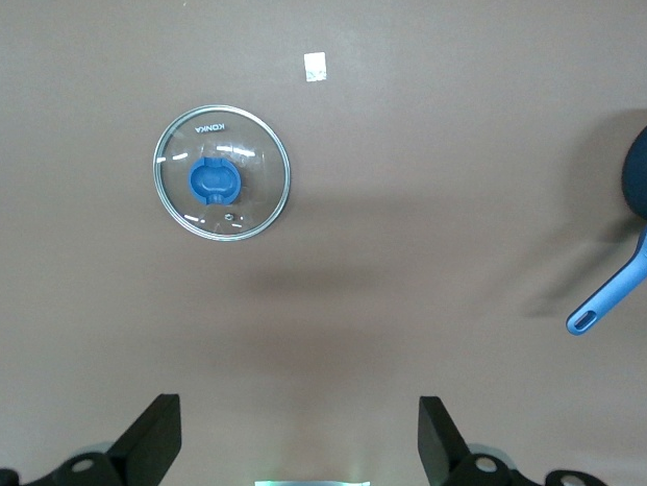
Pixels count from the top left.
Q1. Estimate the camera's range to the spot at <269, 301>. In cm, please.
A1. I'd say 56.3 cm.

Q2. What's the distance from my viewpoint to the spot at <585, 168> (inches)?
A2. Approximately 20.6 in.

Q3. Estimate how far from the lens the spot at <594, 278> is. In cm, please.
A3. That's 56.4 cm.

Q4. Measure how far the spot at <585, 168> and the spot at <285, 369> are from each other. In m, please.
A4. Around 0.494 m, point to point.

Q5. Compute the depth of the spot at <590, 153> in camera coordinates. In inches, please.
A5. The camera is 20.4 in from the spot at <590, 153>.

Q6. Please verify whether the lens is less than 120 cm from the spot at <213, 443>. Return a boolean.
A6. true

